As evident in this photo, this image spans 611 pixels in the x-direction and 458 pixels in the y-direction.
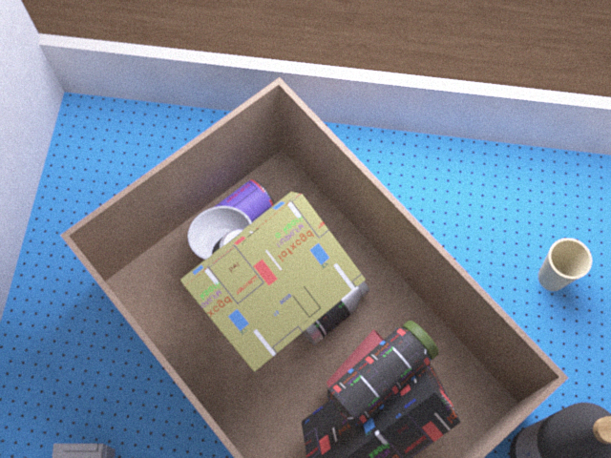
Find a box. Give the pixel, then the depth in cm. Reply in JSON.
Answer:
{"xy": [273, 280], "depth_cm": 110.5}

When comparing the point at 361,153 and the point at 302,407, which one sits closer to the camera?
the point at 302,407

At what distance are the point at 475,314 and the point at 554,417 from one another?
18.5 cm

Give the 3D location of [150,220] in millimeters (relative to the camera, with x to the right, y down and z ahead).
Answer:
(-247, -13, 1264)

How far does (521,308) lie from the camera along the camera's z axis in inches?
51.53

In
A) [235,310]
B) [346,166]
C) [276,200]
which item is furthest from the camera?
[276,200]

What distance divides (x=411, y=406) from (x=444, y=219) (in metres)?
0.426

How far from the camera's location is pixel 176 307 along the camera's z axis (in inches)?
51.39

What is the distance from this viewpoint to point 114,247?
49.10 inches

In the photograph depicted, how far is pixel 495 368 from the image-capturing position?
4.043 feet

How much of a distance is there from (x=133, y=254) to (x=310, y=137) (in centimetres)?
35.4

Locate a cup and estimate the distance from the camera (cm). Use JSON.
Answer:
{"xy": [566, 262], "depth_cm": 130.4}

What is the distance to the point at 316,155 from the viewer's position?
1278mm

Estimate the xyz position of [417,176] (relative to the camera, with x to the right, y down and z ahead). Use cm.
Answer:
(19.7, -9.3, 139.6)

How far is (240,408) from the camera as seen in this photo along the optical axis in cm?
124.6

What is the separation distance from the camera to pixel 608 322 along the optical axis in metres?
1.301

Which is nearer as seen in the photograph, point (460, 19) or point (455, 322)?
point (455, 322)

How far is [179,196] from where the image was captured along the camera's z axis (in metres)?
1.269

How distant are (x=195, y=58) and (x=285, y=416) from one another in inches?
23.48
